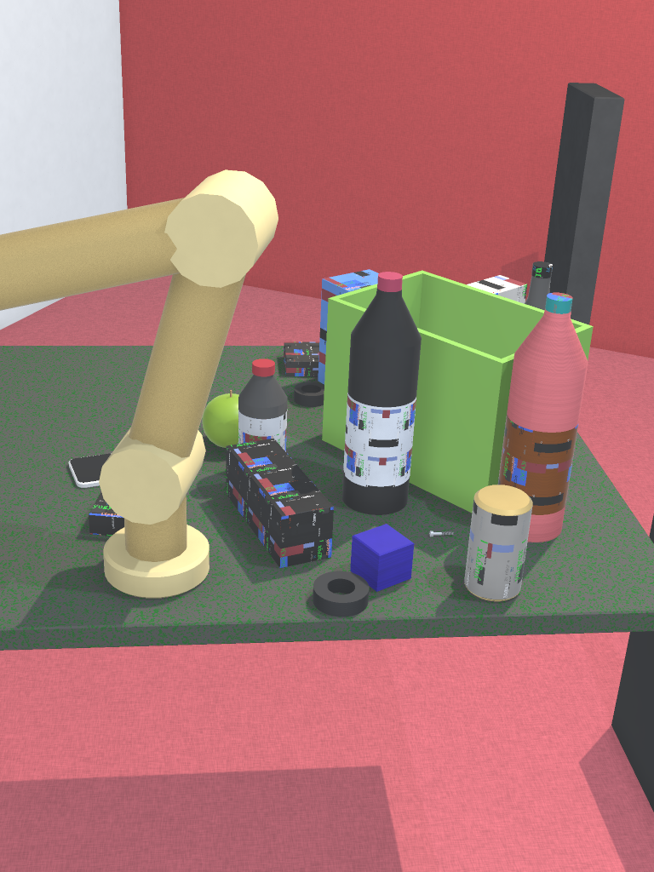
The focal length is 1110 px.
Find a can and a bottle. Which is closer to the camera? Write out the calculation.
Can: at (497, 542), depth ≈ 124.0 cm
Bottle: at (381, 403), depth ≈ 137.2 cm
Compare the depths: 124.0 < 137.2
Closer: can
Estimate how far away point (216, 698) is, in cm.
248.0
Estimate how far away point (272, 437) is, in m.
1.48
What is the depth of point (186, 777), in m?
2.26
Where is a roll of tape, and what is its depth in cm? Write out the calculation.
Position in the image: (341, 601)
Edges: (313, 592), (368, 595)
Apparent size = sqrt((368 - 313)^2 + (595 - 592)^2) = 55 px
Physical size ≈ 6.1 cm
Depth = focal length * physical size / apparent size = 1110 * 6.1 / 55 = 123.1 cm
